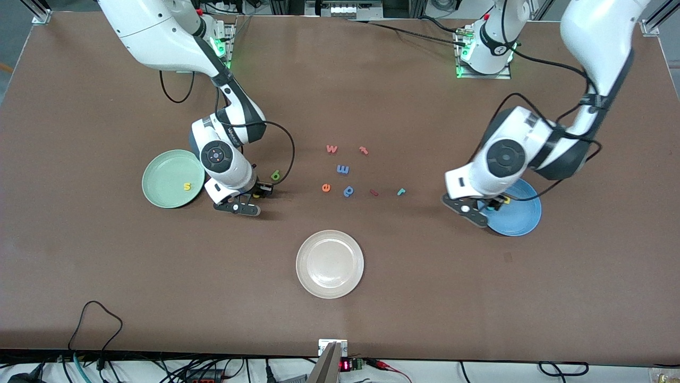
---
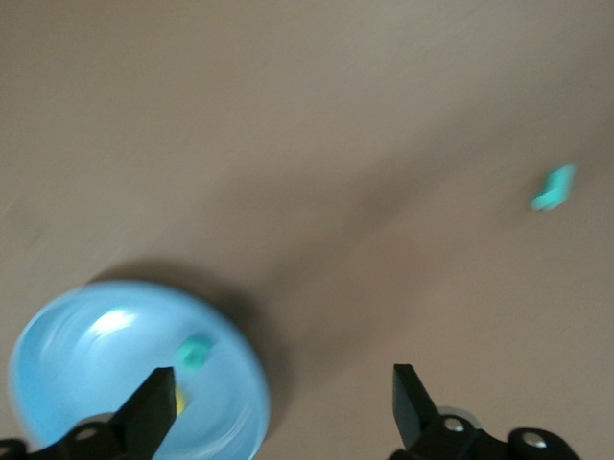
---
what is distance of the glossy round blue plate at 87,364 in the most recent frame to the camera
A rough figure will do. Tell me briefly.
That's 30 cm.
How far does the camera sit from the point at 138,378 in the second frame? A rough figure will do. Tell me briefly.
The depth is 30 cm.
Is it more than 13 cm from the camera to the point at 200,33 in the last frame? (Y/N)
Y
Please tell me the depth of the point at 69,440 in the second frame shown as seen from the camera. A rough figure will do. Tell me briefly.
The depth is 10 cm.
